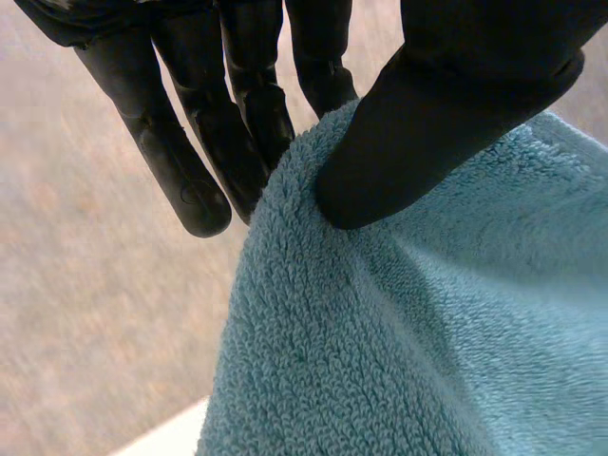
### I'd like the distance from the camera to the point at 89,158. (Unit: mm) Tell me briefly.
Seen from the camera, the point at 89,158 lies at a depth of 631 millimetres.

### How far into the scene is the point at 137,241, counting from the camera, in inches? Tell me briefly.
Looking through the camera, the point at 137,241 is about 25.8 inches away.

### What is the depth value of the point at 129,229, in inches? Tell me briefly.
Looking through the camera, the point at 129,229 is about 25.6 inches away.

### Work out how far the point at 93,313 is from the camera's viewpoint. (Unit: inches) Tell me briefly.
The range from the camera to the point at 93,313 is 24.7 inches.

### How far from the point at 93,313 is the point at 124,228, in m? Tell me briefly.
Taking depth into account, the point at 124,228 and the point at 93,313 are 0.153 metres apart.

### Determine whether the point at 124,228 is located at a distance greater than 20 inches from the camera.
Yes.

